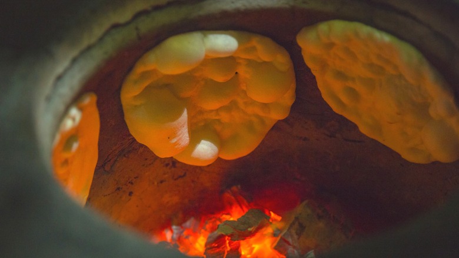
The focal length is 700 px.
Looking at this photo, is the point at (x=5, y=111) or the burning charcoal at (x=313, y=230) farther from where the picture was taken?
The burning charcoal at (x=313, y=230)

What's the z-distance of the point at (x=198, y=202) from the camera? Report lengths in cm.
Approximately 136.1 cm

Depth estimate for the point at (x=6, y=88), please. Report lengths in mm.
Approximately 875 mm

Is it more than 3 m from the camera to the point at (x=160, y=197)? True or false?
False

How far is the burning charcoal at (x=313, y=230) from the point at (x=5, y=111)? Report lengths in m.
Approximately 0.611 m

